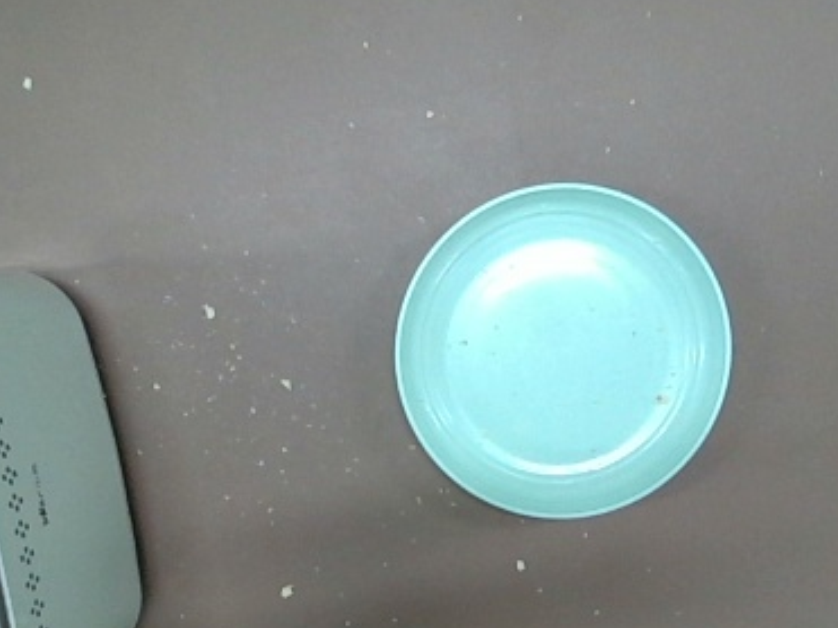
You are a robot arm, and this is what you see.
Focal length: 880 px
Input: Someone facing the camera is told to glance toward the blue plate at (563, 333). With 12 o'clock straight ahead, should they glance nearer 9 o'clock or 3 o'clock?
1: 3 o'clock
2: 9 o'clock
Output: 2
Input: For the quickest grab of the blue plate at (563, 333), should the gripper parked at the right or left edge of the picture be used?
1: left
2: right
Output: 2
